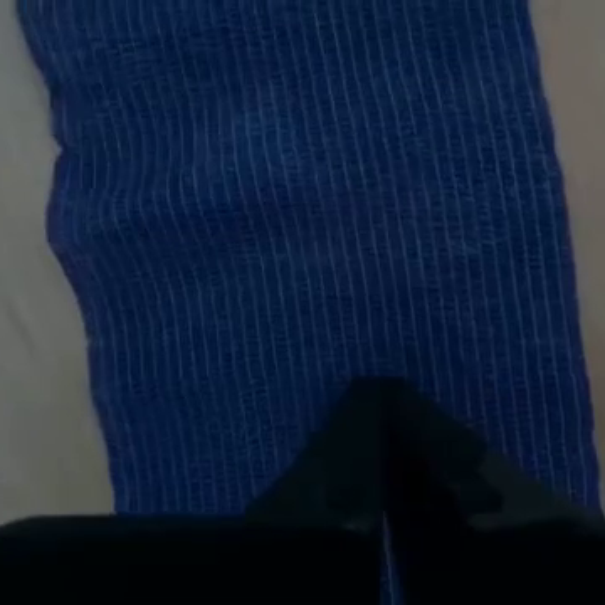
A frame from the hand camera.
Query: how far do my fingers have to go to hit the cloth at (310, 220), each way
(a) left 1 cm, down 3 cm, forward 1 cm
(b) left 1 cm, up 3 cm, forward 1 cm
Result: b
